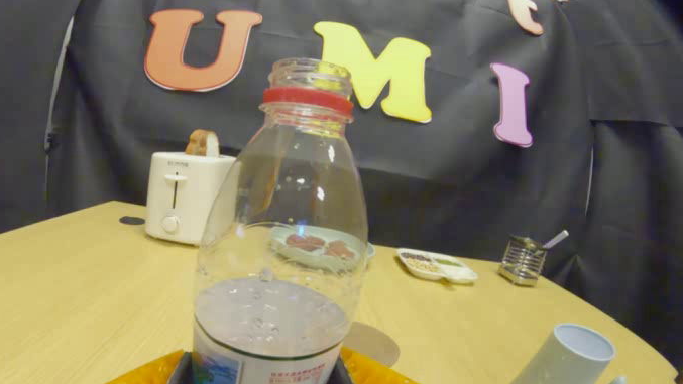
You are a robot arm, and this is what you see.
Taking the point at <4, 248> as the reference, how far behind it is the metal holder located at <522, 260> in depth? [centimeters]
36.0
Ranking the point at <501, 70> and the wooden table located at <4, 317> by distance from the camera, which comes out farther?
point at <501, 70>
Measure the small plate located at <437, 265> to the white toaster located at <185, 196>, straight line. [centimeters]
46.8
Tell me if the small plate located at <437, 265> is nearer to the camera than 40 centimeters.
No
Could you tell me how far apart the point at <135, 248> and the wooden table located at <4, 317> really are? [centimeters]
25.9
Is the point at <80, 97> nearer the camera than the white toaster located at <185, 196>, or is it the reverse?
white toaster located at <185, 196>
